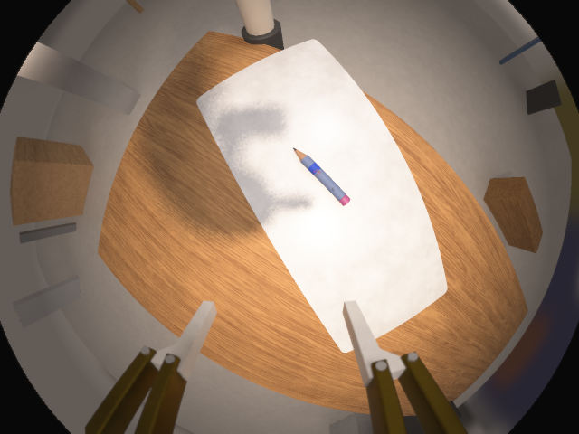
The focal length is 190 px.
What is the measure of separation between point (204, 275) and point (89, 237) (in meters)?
1.955

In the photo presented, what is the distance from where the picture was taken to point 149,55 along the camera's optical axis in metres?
0.910

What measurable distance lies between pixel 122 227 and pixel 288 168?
446 millimetres

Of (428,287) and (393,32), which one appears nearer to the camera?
(428,287)

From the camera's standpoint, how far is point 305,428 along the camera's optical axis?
1227 mm

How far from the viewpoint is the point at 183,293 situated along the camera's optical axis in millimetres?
366

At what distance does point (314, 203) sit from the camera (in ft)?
1.070

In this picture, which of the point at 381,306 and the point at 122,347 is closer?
the point at 381,306

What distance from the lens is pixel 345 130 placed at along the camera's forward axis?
30.9 centimetres

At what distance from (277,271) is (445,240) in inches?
14.37

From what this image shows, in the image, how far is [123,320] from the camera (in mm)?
1197

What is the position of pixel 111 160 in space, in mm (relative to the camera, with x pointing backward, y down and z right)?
(-1025, -458, -1440)

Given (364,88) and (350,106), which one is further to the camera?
(364,88)

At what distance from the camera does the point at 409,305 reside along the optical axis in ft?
1.098

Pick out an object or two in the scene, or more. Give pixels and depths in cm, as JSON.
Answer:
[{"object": "marker", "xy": [323, 177], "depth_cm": 30.3}]

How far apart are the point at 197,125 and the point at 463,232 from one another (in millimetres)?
626

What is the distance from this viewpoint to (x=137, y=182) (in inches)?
13.64

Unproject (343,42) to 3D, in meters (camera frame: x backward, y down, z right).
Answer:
(-0.838, -1.137, 0.350)
